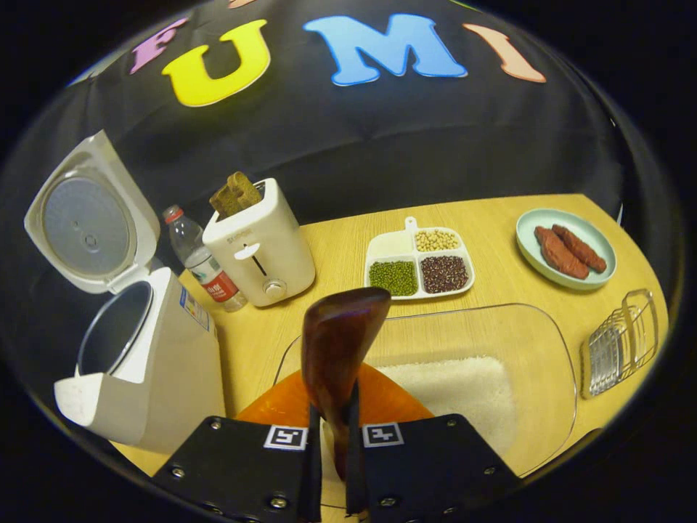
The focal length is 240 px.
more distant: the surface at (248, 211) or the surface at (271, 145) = the surface at (271, 145)
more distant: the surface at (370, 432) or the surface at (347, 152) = the surface at (347, 152)
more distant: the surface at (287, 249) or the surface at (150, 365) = the surface at (287, 249)
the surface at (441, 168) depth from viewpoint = 51.6 cm
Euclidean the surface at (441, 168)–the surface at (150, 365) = 67.9 cm
